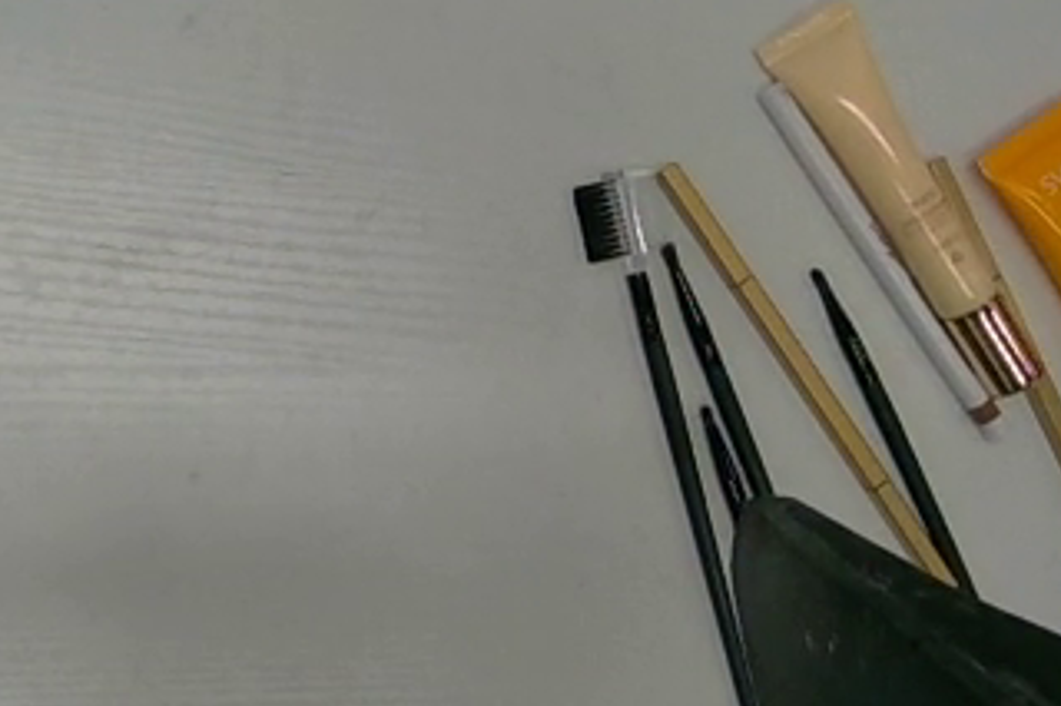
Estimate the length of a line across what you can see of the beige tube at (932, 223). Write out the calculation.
Real size ≈ 12.4 cm
Edges: (799, 24), (1036, 379)
Size in the image = √((1036 − 799)² + (379 − 24)²) = 427 px
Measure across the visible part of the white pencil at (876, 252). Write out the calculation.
Real size ≈ 12.0 cm
Edges: (766, 84), (988, 422)
Size in the image = √((988 − 766)² + (422 − 84)²) = 404 px
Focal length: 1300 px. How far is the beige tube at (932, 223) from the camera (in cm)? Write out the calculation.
Distance from the camera = focal length × real size ÷ size in the image = 1300 × 12.4 ÷ 427 = 37.8 cm
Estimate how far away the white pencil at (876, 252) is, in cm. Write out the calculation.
Distance from the camera = focal length × real size ÷ size in the image = 1300 × 12.0 ÷ 404 = 38.6 cm
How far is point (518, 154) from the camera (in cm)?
36.3
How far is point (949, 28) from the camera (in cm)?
38.7
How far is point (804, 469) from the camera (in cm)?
37.7
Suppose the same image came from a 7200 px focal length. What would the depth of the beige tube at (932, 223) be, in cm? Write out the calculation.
Distance from the camera = focal length × real size ÷ size in the image = 7200 × 12.4 ÷ 427 = 209.1 cm
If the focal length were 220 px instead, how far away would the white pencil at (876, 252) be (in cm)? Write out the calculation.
Distance from the camera = focal length × real size ÷ size in the image = 220 × 12.0 ÷ 404 = 6.5 cm
